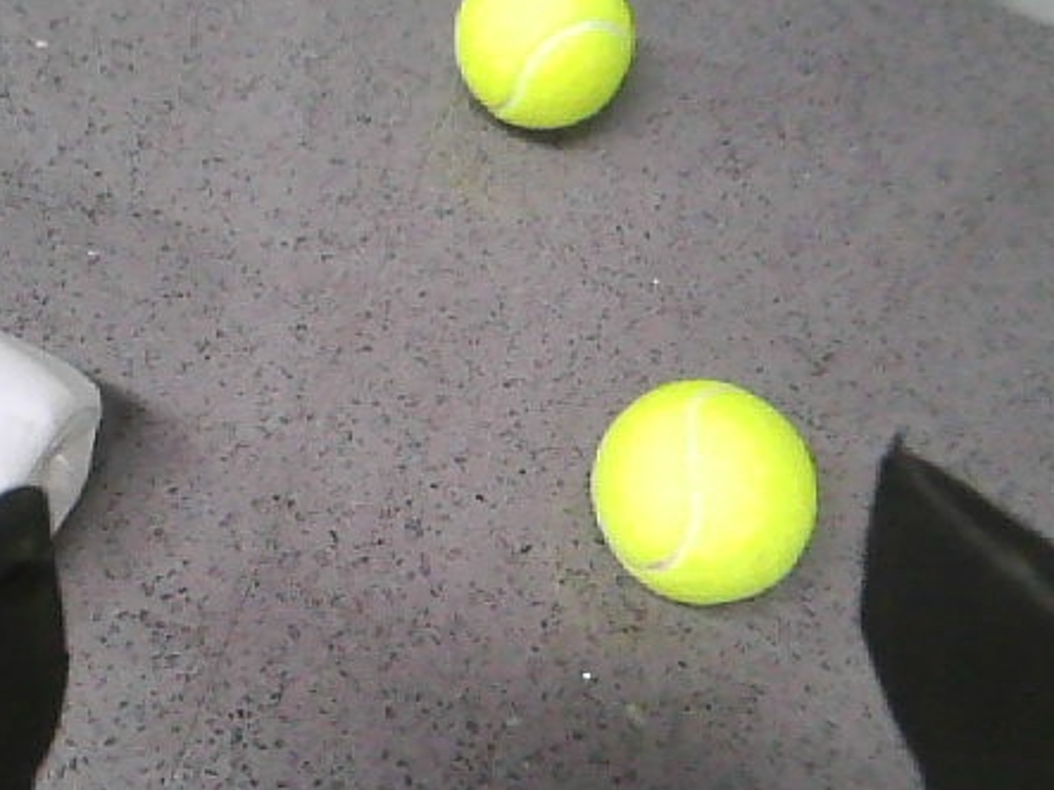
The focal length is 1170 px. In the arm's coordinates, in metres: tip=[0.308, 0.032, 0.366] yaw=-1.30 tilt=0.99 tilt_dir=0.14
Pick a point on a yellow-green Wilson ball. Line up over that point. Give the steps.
Yellow-green Wilson ball: pixel (700, 467)
Where the gripper would land: below the picture
Gap right in the picture: about 0.105 m
Gap up in the picture: about 0.101 m
Picture right, in the arm's axes = (cos(yaw), sin(yaw)) = (cos(-1.30), sin(-1.30)) = (0.267, -0.964)
Picture up, in the arm's axes = (-sin(yaw), cos(yaw)) = (0.964, 0.267)
Move = gap right * picture right + gap up * picture up = 0.105 * (0.267, -0.964) + 0.101 * (0.964, 0.267) = (0.125, -0.074) m
Goal = tip + move = (0.308, 0.032) + (0.125, -0.074) = (0.433, -0.042) m
Distance to move = sqrt(0.125^2 + (-0.074)^2) = 0.145 m
Lined up before the move (within 0.02 m)? 0.145 >= 0.02, so no
